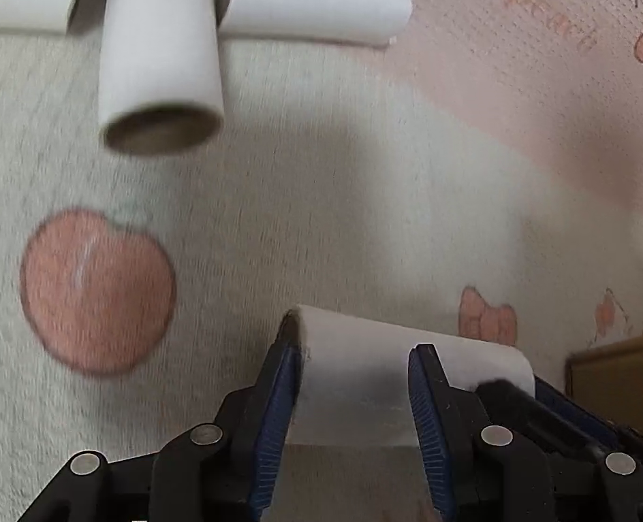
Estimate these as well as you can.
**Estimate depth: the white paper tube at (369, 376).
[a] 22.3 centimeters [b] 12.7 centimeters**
[b] 12.7 centimeters

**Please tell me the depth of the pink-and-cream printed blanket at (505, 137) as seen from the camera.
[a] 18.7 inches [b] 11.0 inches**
[b] 11.0 inches

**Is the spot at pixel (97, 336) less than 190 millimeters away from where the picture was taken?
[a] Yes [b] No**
[a] Yes

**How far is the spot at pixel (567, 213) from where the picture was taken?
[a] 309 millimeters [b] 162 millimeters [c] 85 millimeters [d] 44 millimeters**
[a] 309 millimeters

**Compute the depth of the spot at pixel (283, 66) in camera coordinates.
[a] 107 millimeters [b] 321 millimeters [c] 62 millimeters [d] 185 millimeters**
[d] 185 millimeters

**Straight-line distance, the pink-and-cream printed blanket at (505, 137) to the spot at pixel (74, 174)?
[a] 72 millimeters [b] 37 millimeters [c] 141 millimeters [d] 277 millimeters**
[d] 277 millimeters

